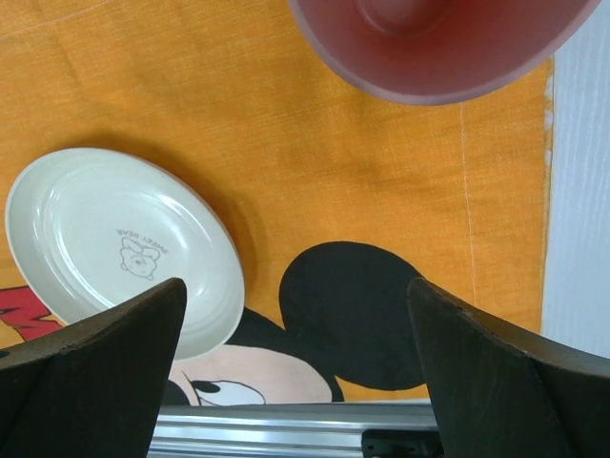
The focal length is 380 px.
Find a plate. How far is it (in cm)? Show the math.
Position in the image: (119, 243)
Edges: (6, 209), (243, 287)
Span in pixels = √((243 − 6)² + (287 − 209)²) = 250 px
Physical span ≈ 19.1 cm
Distance = focal length × physical span ÷ span in pixels = 380 × 19.1 ÷ 250 = 29.0 cm
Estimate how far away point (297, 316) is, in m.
0.32
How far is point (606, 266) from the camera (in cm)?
25.5
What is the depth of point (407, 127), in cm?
23.0
